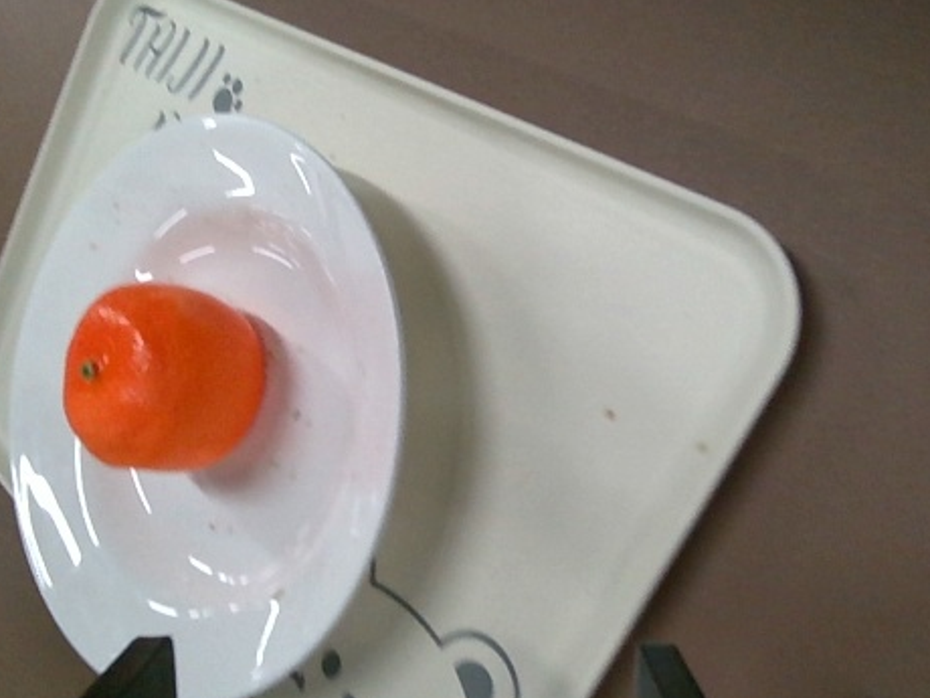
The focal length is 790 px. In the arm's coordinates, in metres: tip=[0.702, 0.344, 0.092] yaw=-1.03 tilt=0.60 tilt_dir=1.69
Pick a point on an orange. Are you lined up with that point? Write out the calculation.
Orange: pixel (164, 367)
Spot straight below the gripper: (576, 599)
Gap right in the picture ≈ -0.124 m
Gap up in the picture ≈ 0.075 m
Picture right, in the arm's axes = (cos(yaw), sin(yaw)) = (cos(-1.03), sin(-1.03)) = (0.515, -0.857)
Picture up, in the arm's axes = (-sin(yaw), cos(yaw)) = (0.857, 0.515)
Move = gap right × picture right + gap up × picture up = -0.124 × (0.515, -0.857) + 0.075 × (0.857, 0.515) = (0.000, 0.145) m
New position = tip + move = (0.702, 0.344) + (0.000, 0.145) = (0.702, 0.489) m
Distance to move = √(0.000² + 0.145²) = 0.145 m
Lined up (within 0.02 m)? 0.145 ≥ 0.02, so no
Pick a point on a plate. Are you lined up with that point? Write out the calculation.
Plate: pixel (237, 559)
Spot straight below the gripper: (576, 599)
Gap right in the picture ≈ -0.141 m
Gap up in the picture ≈ 0.006 m
Picture right, in the arm's axes = (cos(yaw), sin(yaw)) = (cos(-1.03), sin(-1.03)) = (0.515, -0.857)
Picture up, in the arm's axes = (-sin(yaw), cos(yaw)) = (0.857, 0.515)
Move = gap right × picture right + gap up × picture up = -0.141 × (0.515, -0.857) + 0.006 × (0.857, 0.515) = (-0.067, 0.124) m
New position = tip + move = (0.702, 0.344) + (-0.067, 0.124) = (0.635, 0.468) m
Distance to move = √((-0.067)² + 0.124²) = 0.141 m
Lined up (within 0.02 m)? 0.141 ≥ 0.02, so no
